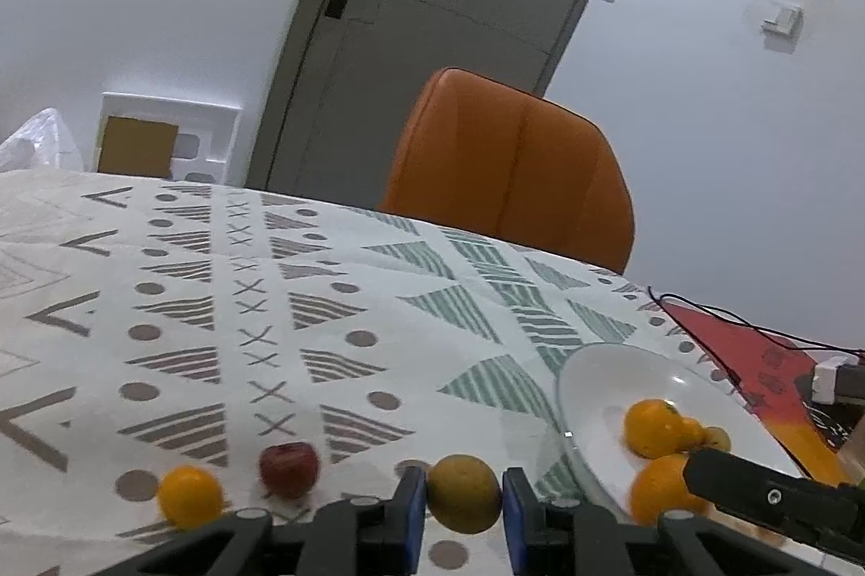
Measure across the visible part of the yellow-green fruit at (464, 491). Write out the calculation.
Real span ≈ 2.2 cm
Edge pixels: (464, 455), (464, 533)
Span in pixels = 533 - 455 = 78 px
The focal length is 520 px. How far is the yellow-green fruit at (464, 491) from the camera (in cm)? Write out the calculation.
Distance from the camera = focal length · real span / span in pixels = 520 · 2.2 / 78 = 14.7 cm
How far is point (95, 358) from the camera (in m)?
0.202
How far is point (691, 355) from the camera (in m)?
0.464
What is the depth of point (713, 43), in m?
1.020
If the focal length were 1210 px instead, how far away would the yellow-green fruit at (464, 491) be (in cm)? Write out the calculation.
Distance from the camera = focal length · real span / span in pixels = 1210 · 2.2 / 78 = 34.1 cm
